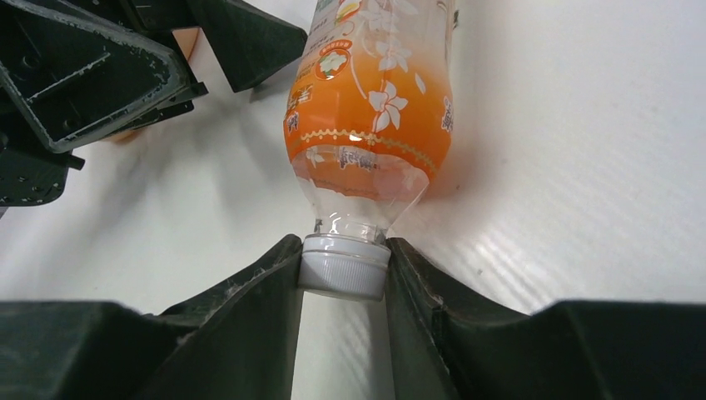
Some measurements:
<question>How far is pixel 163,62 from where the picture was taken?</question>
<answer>14.4cm from the camera.</answer>
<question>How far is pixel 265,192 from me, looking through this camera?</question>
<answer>21.8cm, roughly.</answer>
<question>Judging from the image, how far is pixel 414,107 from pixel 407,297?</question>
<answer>I'd say 5.9cm.</answer>
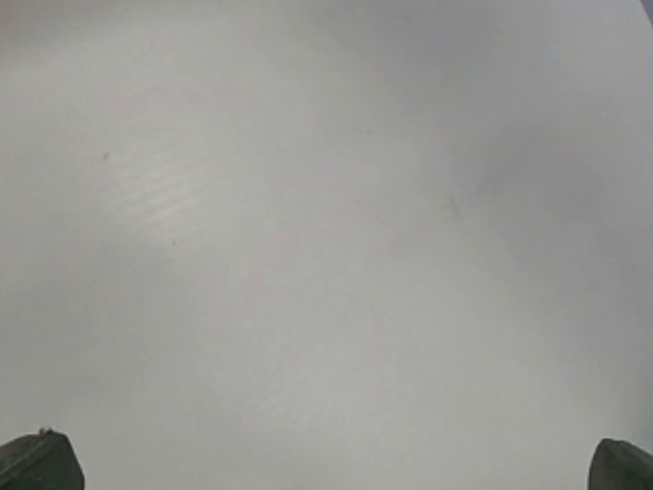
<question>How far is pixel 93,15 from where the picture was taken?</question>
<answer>41.3cm from the camera.</answer>
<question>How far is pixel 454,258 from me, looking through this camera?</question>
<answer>50.4cm, roughly.</answer>
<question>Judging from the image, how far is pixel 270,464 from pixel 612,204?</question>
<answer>I'd say 33.4cm.</answer>
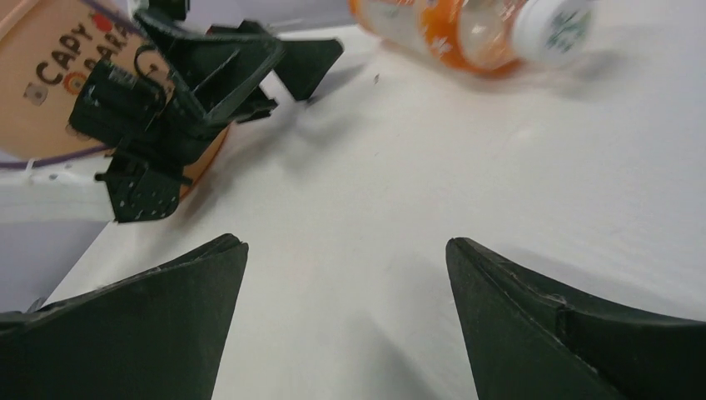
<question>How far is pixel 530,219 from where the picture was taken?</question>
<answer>15.9cm from the camera.</answer>
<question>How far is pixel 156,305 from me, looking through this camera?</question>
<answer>8.3cm, roughly.</answer>
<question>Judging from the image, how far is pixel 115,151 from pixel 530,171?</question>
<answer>I'd say 35.8cm.</answer>
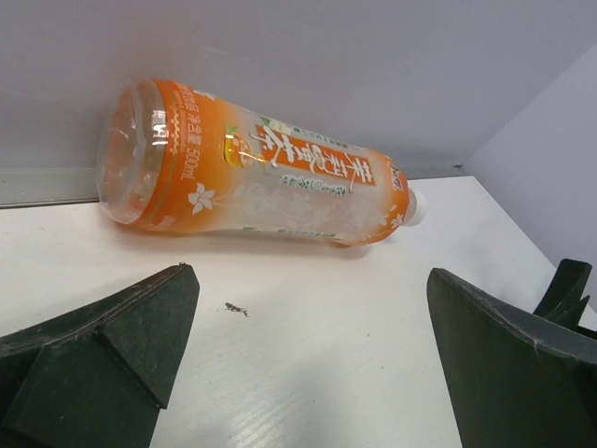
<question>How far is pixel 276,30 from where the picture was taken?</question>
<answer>22.0cm from the camera.</answer>
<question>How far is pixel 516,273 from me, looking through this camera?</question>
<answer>46.9cm, roughly.</answer>
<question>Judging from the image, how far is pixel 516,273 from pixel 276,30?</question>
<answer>I'd say 40.5cm.</answer>
